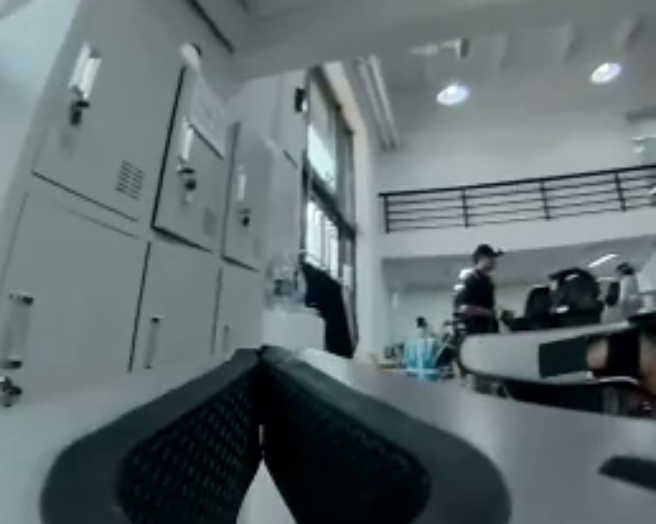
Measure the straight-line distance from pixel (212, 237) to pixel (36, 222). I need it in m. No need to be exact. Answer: 0.51 metres
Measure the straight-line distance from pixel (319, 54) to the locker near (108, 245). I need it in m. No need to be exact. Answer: 1.74 metres
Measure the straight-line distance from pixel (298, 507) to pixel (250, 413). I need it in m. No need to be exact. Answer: 0.03 metres
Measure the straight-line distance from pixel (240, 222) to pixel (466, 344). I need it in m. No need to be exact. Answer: 0.92 metres
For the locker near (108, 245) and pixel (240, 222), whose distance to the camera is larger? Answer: Pixel (240, 222)
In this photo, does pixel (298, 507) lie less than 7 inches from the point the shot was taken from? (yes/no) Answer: Yes
